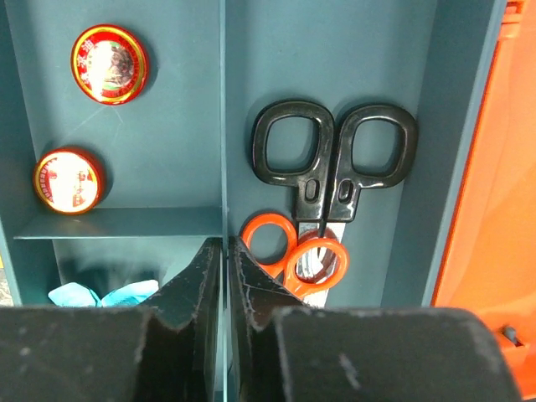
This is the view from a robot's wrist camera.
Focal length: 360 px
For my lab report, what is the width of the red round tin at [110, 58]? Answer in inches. about 1.0 in
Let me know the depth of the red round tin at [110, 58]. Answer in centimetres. about 12.2 cm
